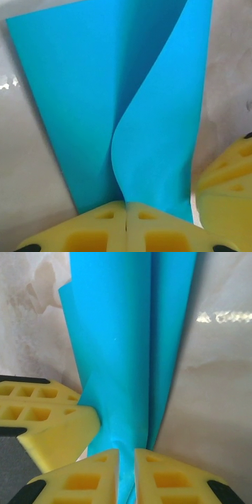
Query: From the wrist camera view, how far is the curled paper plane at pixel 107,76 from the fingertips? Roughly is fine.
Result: My estimate: 0.05 m.
